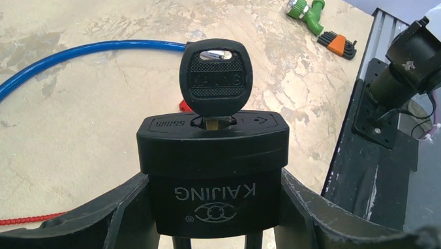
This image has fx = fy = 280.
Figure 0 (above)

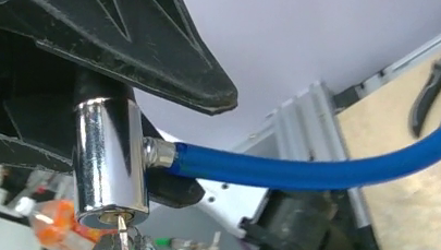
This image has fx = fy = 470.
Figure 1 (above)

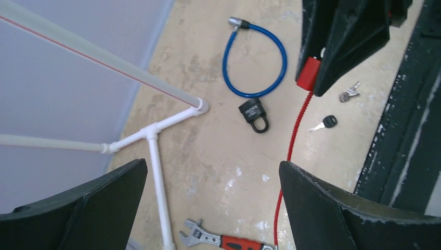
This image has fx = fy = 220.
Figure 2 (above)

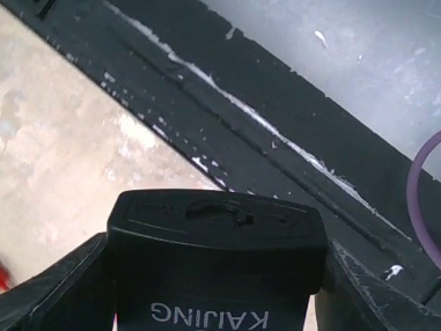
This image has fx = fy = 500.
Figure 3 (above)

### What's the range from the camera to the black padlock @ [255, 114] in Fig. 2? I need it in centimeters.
55.1

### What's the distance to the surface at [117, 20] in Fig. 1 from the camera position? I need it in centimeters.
15.4

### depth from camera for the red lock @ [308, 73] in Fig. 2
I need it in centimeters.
22.2

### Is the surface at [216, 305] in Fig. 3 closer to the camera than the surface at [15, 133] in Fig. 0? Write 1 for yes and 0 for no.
1

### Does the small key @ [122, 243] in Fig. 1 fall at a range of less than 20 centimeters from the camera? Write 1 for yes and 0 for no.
1

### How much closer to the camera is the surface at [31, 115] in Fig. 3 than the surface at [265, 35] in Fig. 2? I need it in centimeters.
13.6

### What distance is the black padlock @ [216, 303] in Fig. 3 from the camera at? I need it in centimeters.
12.5

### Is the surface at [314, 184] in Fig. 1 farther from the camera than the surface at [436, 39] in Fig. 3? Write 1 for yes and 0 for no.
0

